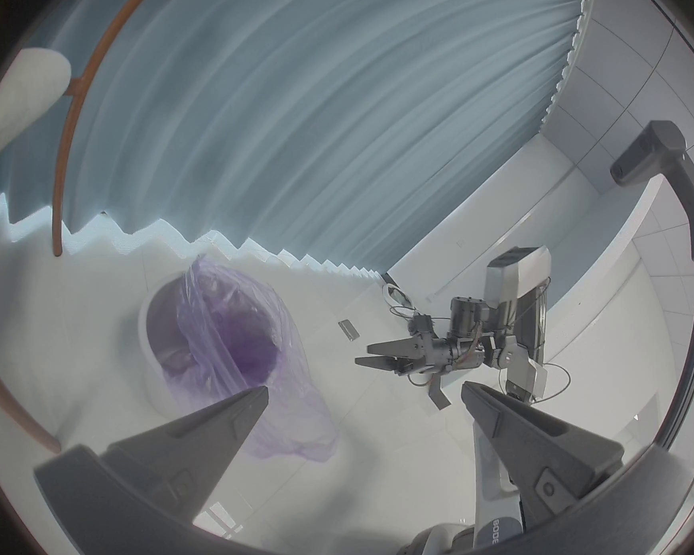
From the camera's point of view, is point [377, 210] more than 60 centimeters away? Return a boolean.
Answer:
true
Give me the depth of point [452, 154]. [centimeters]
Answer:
110.7 centimeters
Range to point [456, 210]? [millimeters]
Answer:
2060 millimeters
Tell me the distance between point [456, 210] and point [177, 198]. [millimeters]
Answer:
2373 millimeters
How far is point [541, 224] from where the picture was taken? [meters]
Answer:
1.607 meters
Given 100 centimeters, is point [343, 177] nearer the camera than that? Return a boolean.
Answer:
true
